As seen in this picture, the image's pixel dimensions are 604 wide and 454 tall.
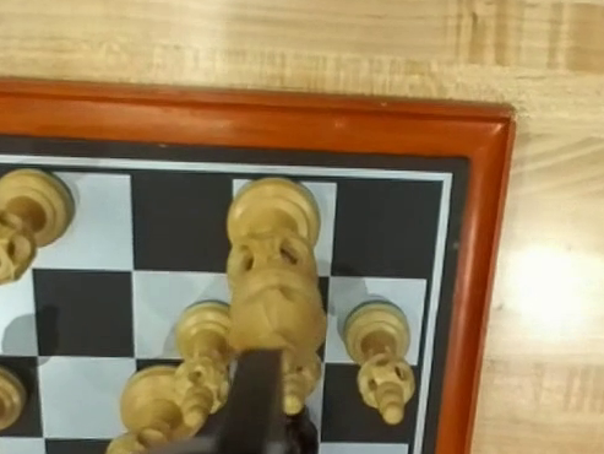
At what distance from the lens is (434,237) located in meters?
0.358

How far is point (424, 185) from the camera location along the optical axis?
35.1 centimetres

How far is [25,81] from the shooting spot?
35.1cm

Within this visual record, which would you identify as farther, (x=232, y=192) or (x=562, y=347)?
(x=562, y=347)

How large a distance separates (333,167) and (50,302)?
12.6 cm

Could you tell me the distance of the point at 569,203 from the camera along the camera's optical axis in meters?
0.376

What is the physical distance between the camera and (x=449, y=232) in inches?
14.06

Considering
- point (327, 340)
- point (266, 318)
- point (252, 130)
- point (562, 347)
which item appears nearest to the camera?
point (266, 318)

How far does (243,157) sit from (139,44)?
2.30 inches

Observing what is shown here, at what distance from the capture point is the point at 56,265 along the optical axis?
14.22 inches

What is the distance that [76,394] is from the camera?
380mm

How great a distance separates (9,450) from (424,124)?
0.223 metres

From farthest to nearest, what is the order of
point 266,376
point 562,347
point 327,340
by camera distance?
1. point 562,347
2. point 327,340
3. point 266,376

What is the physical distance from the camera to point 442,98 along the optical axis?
36.1cm

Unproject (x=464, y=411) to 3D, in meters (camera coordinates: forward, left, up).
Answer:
(0.390, -0.072, -0.082)

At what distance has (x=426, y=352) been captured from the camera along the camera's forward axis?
0.375 m

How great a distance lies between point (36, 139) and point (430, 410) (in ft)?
0.638

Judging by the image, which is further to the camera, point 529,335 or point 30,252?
point 529,335

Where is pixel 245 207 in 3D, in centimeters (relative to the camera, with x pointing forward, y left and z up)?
(34.3, 2.1, 0.7)

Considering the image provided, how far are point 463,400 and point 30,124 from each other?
21.0 centimetres

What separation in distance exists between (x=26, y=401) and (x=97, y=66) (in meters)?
0.141

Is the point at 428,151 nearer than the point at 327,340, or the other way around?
the point at 428,151

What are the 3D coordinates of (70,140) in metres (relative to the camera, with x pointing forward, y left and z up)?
(0.345, 0.086, 0.032)
